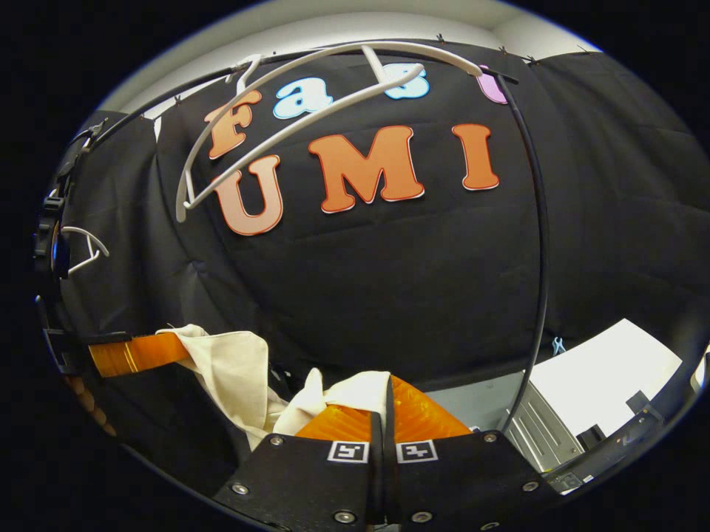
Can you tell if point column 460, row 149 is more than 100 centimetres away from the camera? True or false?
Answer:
false
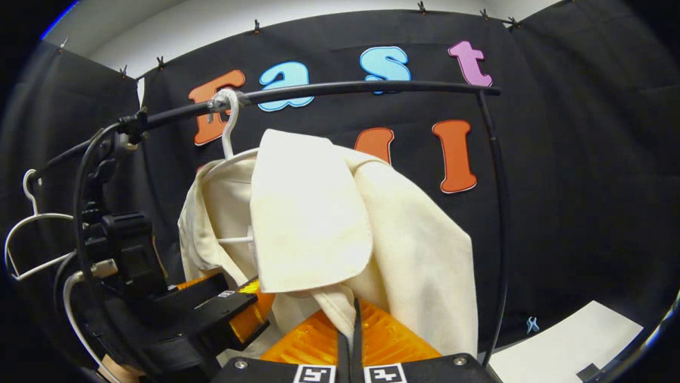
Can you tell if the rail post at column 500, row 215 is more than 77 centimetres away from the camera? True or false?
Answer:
false
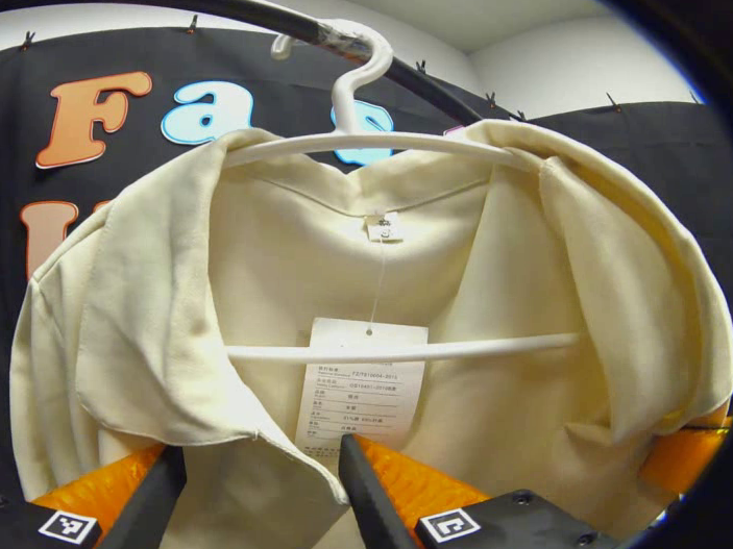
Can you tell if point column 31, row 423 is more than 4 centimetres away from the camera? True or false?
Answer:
true
